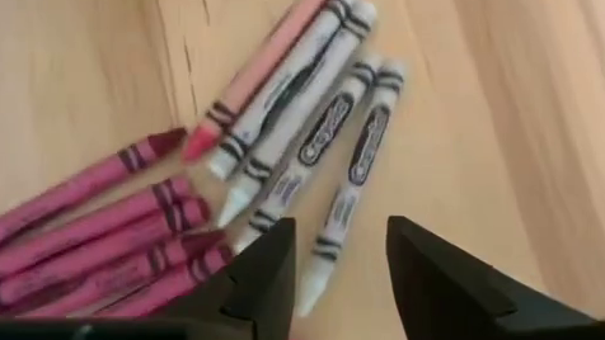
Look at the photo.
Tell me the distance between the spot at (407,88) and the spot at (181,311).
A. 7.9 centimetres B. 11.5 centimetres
B. 11.5 centimetres
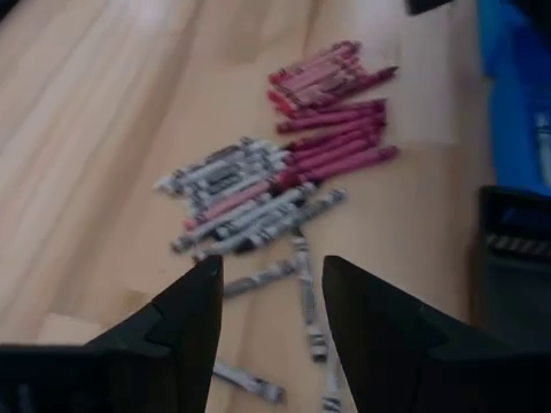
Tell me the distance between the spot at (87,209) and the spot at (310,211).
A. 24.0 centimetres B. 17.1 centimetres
B. 17.1 centimetres
